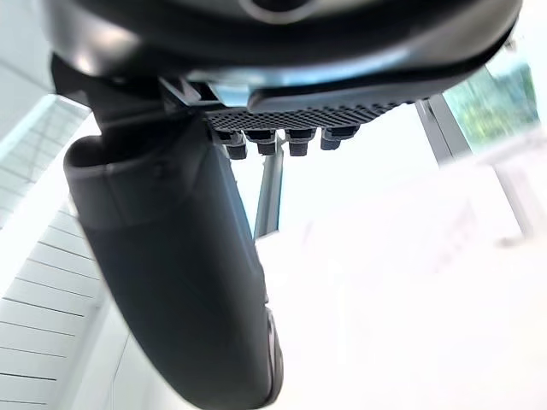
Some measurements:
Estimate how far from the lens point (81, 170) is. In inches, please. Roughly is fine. Point (81, 170) sits about 2 inches away.
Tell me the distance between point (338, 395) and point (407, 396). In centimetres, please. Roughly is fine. It comes to 19 centimetres.
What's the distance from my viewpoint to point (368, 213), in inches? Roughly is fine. The camera is 36 inches from point (368, 213).
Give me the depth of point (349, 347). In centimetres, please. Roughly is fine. Looks like 74 centimetres.
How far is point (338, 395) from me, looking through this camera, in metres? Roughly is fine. Point (338, 395) sits about 0.70 metres away.
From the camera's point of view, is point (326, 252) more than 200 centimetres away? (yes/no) No.
